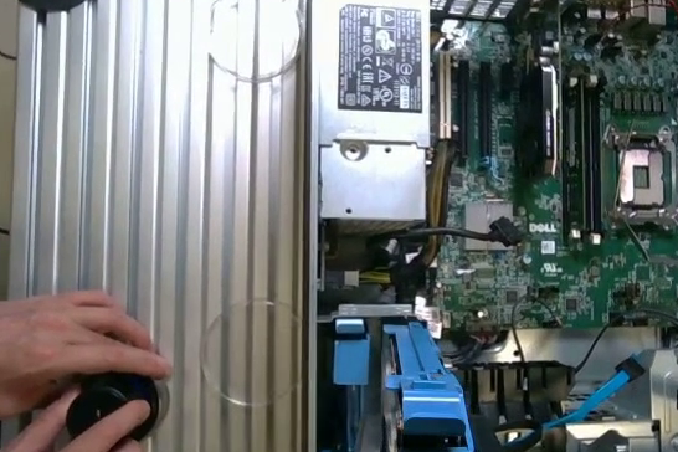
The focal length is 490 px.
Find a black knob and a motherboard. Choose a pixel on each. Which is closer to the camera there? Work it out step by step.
Black knob: at (106, 393), depth ~ 37.3 cm
Motherboard: at (614, 200), depth ~ 46.4 cm
Comparison: 37.3 < 46.4
Closer: black knob
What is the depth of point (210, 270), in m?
0.438
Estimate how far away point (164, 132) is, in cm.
43.8
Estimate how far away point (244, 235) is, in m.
0.443
